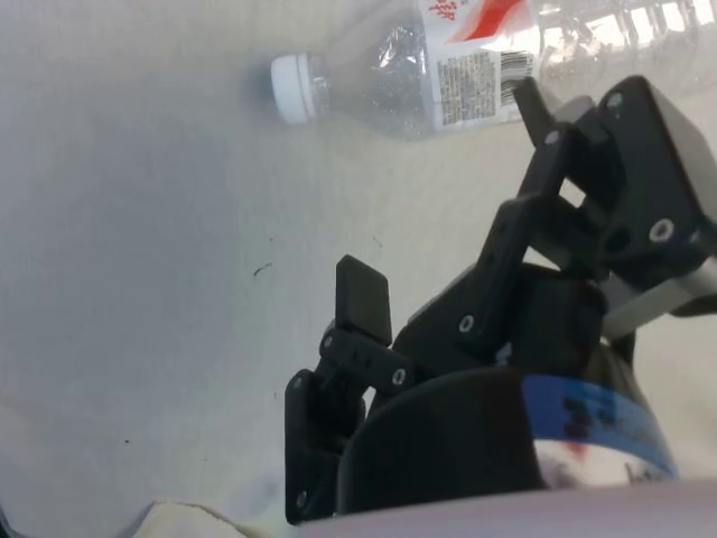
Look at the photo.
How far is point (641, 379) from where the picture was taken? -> 0.539 m
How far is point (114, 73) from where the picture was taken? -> 0.356 m
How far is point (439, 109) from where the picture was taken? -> 0.313 m
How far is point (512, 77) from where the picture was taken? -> 0.305 m
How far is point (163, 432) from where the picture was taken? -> 0.546 m
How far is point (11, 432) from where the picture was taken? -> 0.536 m
